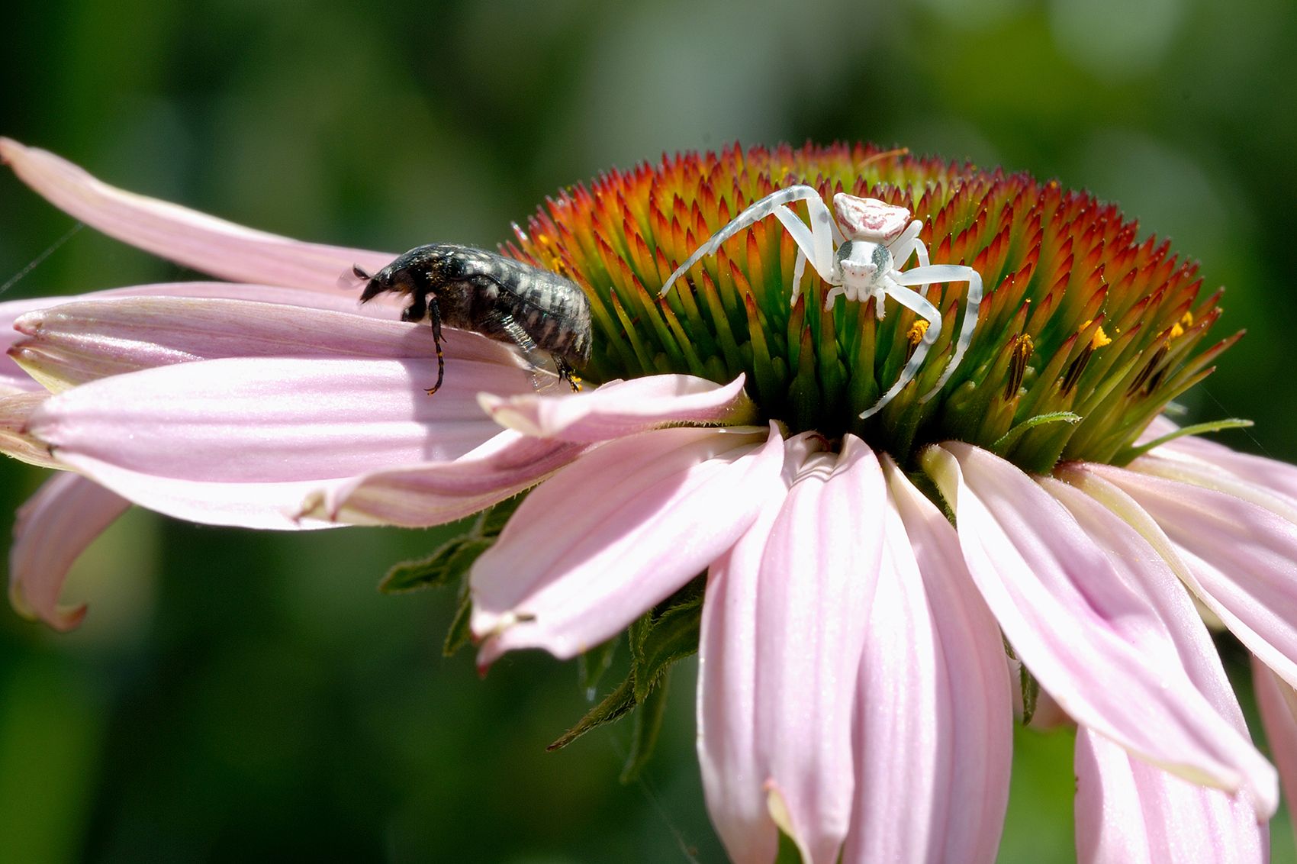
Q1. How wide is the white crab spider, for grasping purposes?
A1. That'd be about 0.013 m.

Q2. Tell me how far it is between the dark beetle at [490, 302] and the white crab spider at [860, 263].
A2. The distance is about 0.019 m.

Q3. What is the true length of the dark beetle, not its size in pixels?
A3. Around 0.012 m, longest side.

